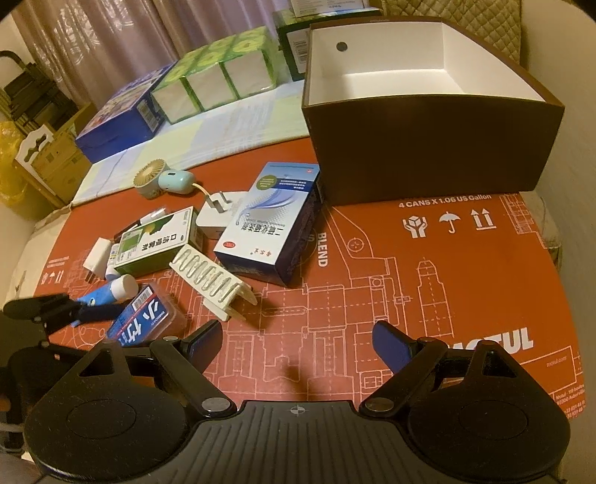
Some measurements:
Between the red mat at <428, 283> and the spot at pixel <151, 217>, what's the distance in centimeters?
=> Approx. 33.4 cm.
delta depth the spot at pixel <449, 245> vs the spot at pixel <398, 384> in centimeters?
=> Approx. 16.1 cm.
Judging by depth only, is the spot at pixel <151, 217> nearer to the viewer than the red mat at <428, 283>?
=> No.
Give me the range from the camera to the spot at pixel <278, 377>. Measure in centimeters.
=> Approx. 20.7 cm.
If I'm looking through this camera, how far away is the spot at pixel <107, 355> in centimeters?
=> Approx. 7.1 cm.
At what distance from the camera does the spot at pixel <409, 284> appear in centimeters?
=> Approx. 22.0 cm.
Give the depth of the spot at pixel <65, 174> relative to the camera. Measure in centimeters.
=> Approx. 99.3 cm.
